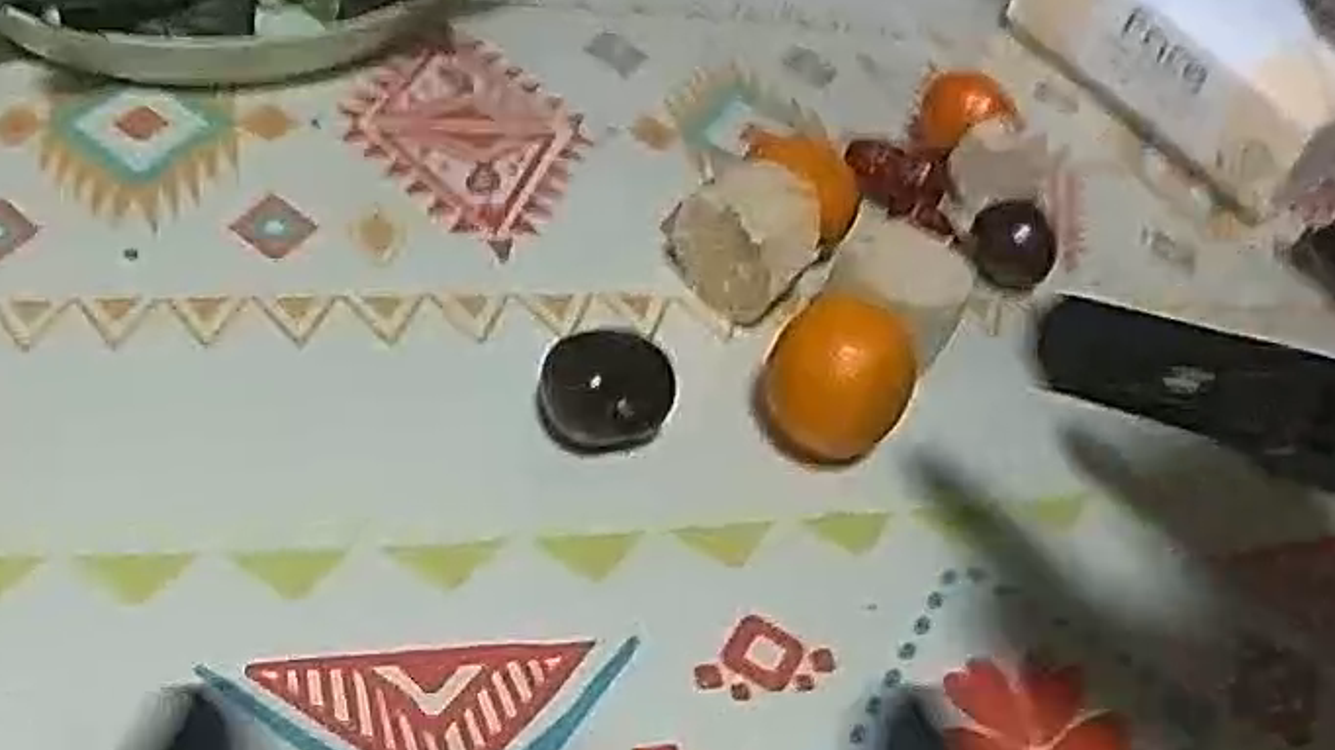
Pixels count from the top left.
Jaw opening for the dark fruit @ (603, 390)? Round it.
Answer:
Close to 3 cm.
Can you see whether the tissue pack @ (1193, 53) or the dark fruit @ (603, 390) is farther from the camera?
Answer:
That's the tissue pack.
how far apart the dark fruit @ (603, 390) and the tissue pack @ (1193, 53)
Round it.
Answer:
Best guess: 30 cm.
